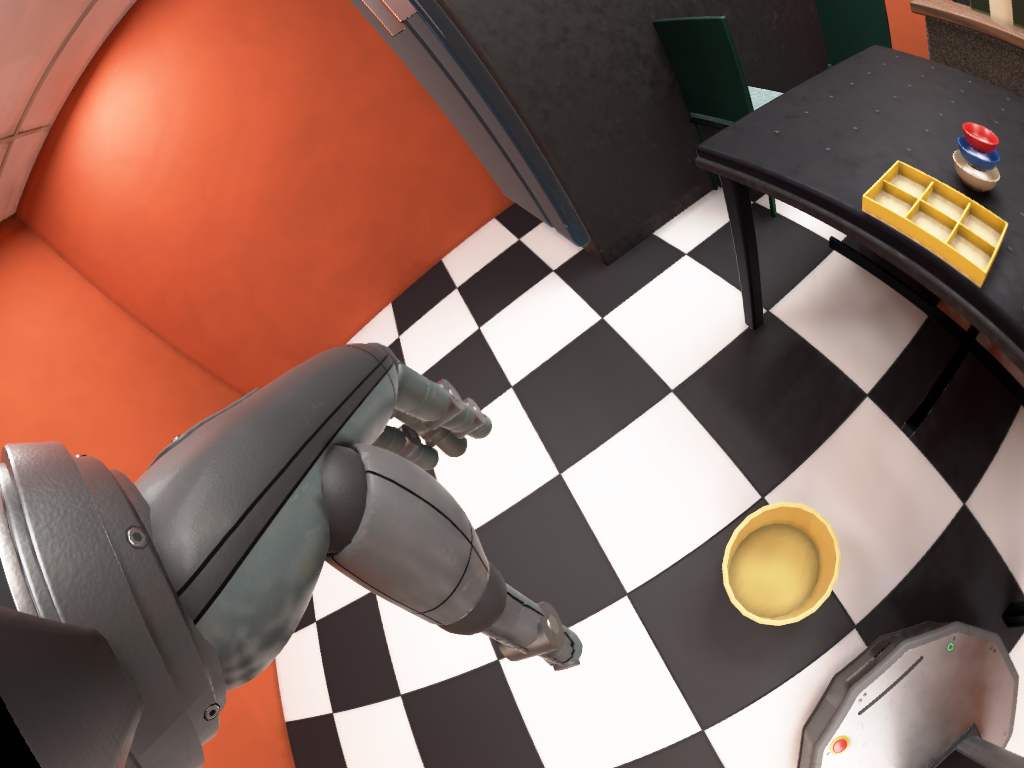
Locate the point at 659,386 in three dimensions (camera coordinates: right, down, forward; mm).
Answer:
(532, 9, 1359)

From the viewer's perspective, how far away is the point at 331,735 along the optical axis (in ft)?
3.881

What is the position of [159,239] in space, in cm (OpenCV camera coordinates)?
(-240.3, -98.5, 180.4)

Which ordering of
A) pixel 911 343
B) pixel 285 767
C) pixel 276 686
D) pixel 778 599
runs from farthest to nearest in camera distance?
pixel 276 686, pixel 285 767, pixel 911 343, pixel 778 599

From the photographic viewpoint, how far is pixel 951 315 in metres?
0.772

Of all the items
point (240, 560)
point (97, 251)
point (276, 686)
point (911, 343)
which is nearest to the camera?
point (240, 560)

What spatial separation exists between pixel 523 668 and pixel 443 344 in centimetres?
166.8

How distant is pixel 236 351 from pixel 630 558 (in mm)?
3029

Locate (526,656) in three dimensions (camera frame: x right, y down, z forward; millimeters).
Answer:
(5, 102, 124)

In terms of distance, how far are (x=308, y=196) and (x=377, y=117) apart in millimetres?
675

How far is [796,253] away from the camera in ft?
4.215

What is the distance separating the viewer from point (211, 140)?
5.286 feet

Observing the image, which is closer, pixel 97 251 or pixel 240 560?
pixel 240 560

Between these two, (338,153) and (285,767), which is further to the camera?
(338,153)

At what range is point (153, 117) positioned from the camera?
1305mm

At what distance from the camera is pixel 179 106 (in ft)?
4.464

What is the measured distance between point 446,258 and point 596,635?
8.294 ft

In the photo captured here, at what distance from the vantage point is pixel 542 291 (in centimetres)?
197.9

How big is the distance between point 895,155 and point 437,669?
80.01 inches

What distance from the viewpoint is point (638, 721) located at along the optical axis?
797 mm

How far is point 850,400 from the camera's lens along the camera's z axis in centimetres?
93.3

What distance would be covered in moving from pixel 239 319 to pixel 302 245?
76.9cm

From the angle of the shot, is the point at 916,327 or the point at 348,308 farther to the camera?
the point at 348,308
